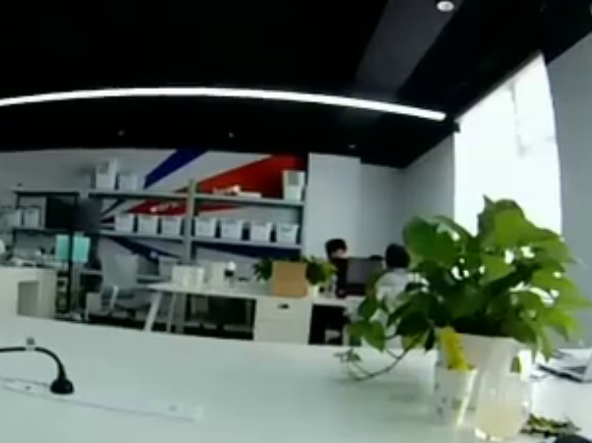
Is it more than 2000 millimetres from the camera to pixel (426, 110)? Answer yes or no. yes
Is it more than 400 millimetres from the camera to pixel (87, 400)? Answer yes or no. yes
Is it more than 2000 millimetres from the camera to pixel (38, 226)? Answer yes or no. yes
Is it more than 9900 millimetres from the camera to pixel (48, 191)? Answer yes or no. no
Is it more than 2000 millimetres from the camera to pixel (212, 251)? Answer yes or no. yes
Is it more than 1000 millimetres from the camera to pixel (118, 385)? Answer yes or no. no
